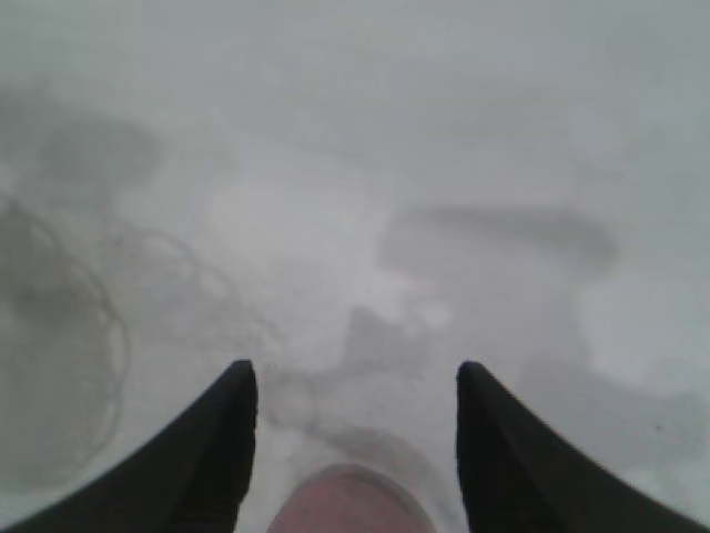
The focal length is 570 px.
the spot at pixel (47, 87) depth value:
0.266 meters.
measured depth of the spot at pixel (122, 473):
0.079 meters.
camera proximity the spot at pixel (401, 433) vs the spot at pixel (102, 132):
The spot at pixel (401, 433).
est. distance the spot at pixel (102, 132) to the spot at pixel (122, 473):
0.213 meters.
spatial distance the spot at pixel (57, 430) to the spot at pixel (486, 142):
0.217 meters.
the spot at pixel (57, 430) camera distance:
0.248 meters.
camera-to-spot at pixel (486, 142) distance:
0.218 meters.
